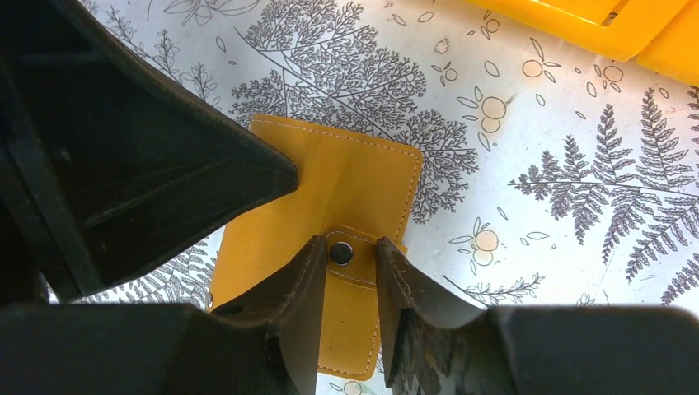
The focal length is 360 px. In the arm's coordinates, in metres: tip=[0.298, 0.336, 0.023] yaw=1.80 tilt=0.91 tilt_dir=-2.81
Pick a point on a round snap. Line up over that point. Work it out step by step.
Round snap: pixel (341, 252)
Spot straight below the gripper: (350, 245)
Gap right in the image ≈ -0.004 m
Gap up in the image ≈ -0.002 m
Image right, in the arm's axes = (cos(yaw), sin(yaw)) = (cos(1.80), sin(1.80)) = (-0.227, 0.974)
Image up, in the arm's axes = (-sin(yaw), cos(yaw)) = (-0.974, -0.227)
Move = gap right · image right + gap up · image up = -0.004 · (-0.227, 0.974) + (-0.002) · (-0.974, -0.227) = (0.003, -0.003) m
Goal = tip + move = (0.298, 0.336) + (0.003, -0.003) = (0.301, 0.333) m
Length of the move = √(0.003² + (-0.003)²) = 0.004 m
Lined up to begin with (within 0.02 m)? 0.004 < 0.02, so yes
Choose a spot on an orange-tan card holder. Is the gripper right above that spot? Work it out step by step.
Orange-tan card holder: pixel (354, 176)
Spot straight below the gripper: (350, 245)
Gap right in the image ≈ 0.001 m
Gap up in the image ≈ 0.030 m
Image right, in the arm's axes = (cos(yaw), sin(yaw)) = (cos(1.80), sin(1.80)) = (-0.227, 0.974)
Image up, in the arm's axes = (-sin(yaw), cos(yaw)) = (-0.974, -0.227)
Move = gap right · image right + gap up · image up = 0.001 · (-0.227, 0.974) + 0.030 · (-0.974, -0.227) = (-0.029, -0.006) m
Goal = tip + move = (0.298, 0.336) + (-0.029, -0.006) = (0.269, 0.330) m
Length of the move = √((-0.029)² + (-0.006)²) = 0.030 m
Lined up (within 0.02 m)? 0.030 ≥ 0.02, so no
